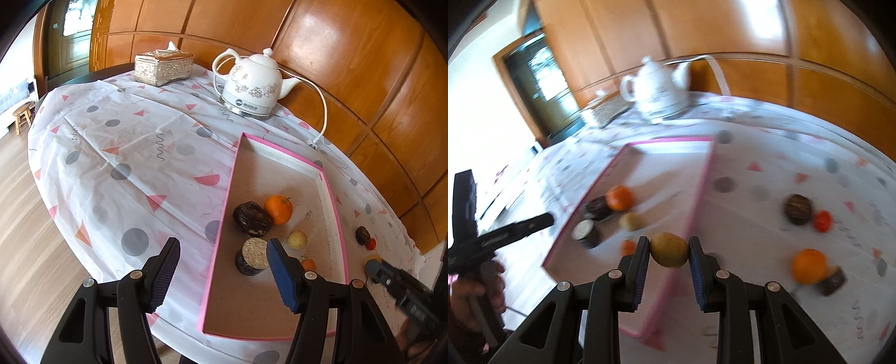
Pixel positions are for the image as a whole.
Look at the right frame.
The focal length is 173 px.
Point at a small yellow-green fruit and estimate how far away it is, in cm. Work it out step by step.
Location: (668, 249)
Edges: (669, 232), (669, 268)
Apparent span = 268 − 232 = 36 px
Real span ≈ 2.4 cm
Distance = focal length × real span / apparent span = 173 × 2.4 / 36 = 11.5 cm
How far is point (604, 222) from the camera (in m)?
0.254
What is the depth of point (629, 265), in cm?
8.5
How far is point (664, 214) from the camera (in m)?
0.233
